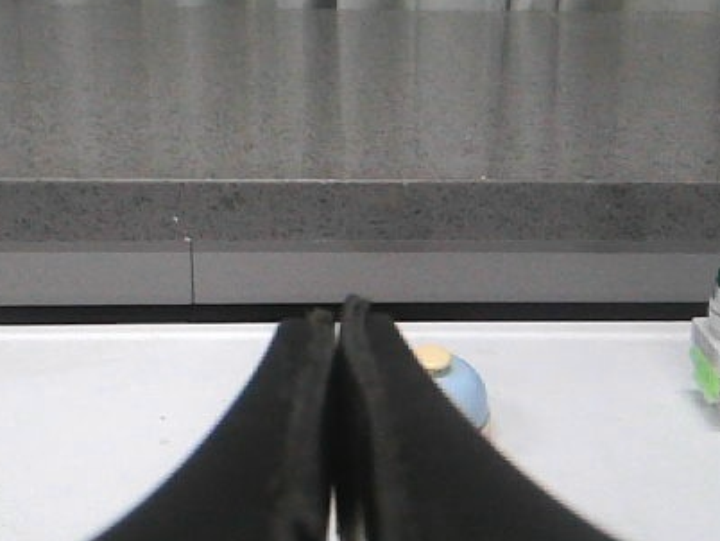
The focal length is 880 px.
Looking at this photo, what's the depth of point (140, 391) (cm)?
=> roughly 49.2 centimetres
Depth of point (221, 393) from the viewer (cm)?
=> roughly 49.3 centimetres
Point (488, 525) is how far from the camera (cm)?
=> roughly 7.2 centimetres
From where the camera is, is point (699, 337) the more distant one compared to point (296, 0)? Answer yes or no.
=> no
